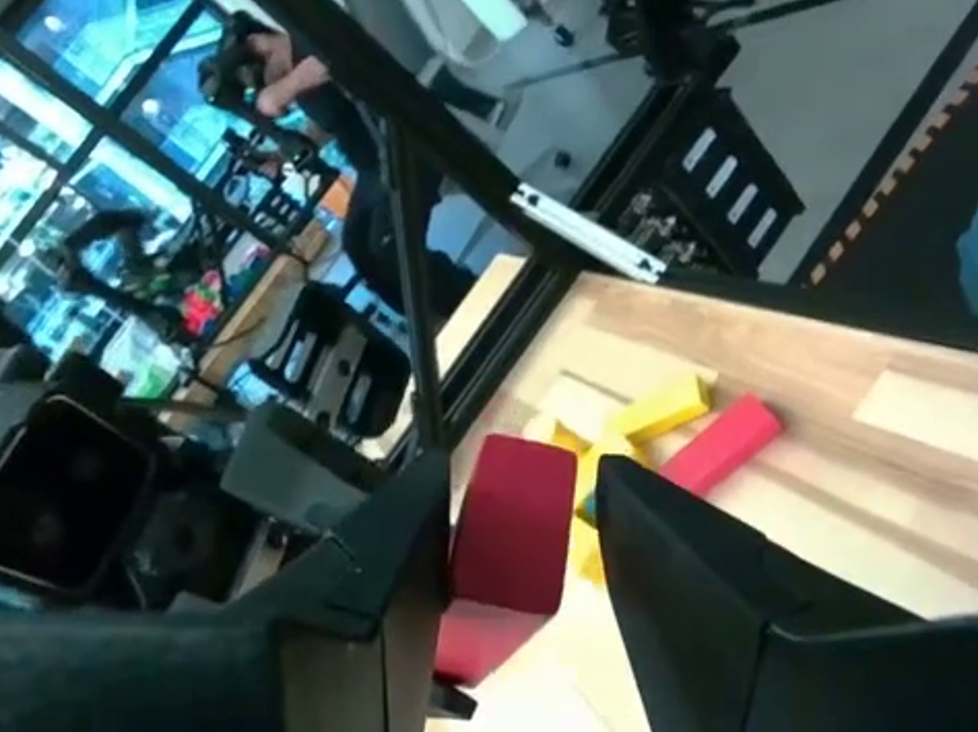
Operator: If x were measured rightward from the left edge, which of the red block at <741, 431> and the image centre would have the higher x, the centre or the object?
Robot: The object.
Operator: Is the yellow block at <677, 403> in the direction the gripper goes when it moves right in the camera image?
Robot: Yes.
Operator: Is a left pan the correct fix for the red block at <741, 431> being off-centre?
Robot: No.
